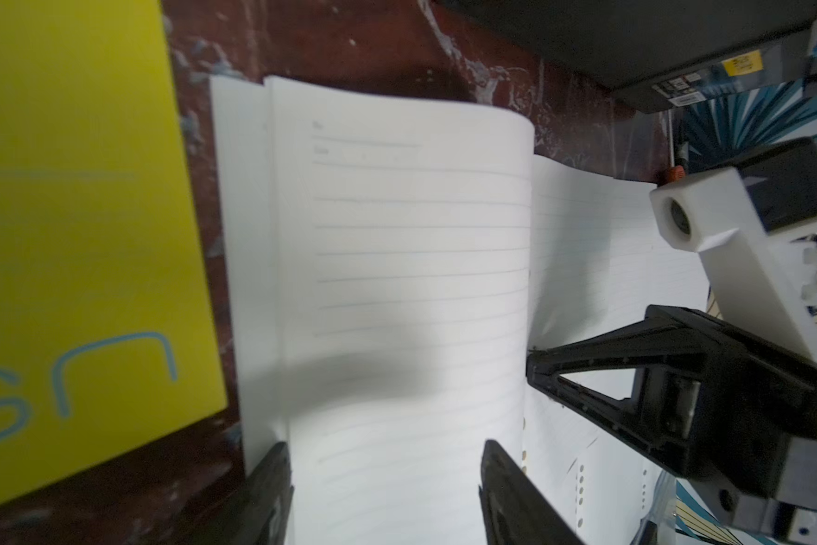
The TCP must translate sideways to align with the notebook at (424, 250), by 1.5cm to the right.
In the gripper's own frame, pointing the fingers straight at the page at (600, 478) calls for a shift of 20.9cm to the right and 21.0cm down.
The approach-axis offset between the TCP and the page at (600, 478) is 12.3cm.
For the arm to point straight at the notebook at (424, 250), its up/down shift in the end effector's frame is 4.2cm up.
